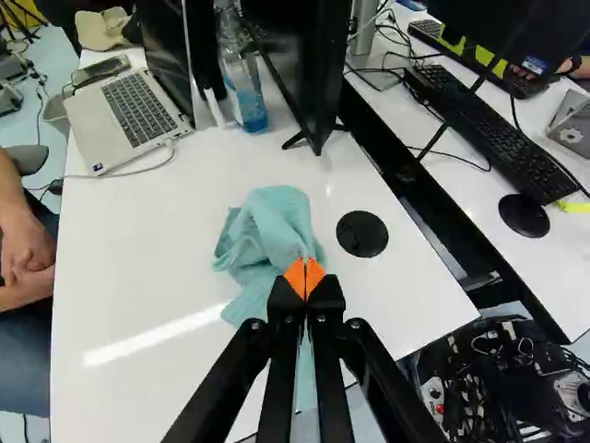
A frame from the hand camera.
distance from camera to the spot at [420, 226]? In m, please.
0.468 m

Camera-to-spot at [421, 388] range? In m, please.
0.833 m

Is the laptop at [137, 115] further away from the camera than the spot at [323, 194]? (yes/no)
yes

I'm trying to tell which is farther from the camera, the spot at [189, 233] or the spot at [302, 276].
the spot at [189, 233]

